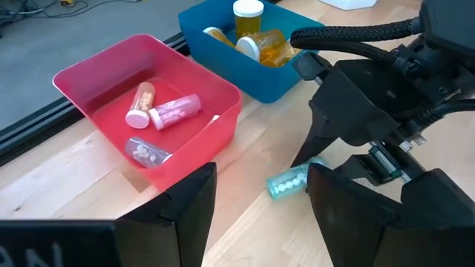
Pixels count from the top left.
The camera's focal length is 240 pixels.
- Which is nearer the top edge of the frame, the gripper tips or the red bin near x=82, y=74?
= the red bin near x=82, y=74
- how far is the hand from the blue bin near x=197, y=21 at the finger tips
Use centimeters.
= 33.0
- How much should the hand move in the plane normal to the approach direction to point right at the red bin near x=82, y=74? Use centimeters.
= left: 19.5 and up: 2.8
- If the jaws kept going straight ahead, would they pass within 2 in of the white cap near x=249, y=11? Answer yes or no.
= no
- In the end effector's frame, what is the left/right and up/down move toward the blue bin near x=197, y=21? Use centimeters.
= left: 7.5 and up: 9.5
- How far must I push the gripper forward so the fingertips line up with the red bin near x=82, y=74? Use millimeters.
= 189
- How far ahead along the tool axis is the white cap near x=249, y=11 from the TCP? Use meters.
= 0.300
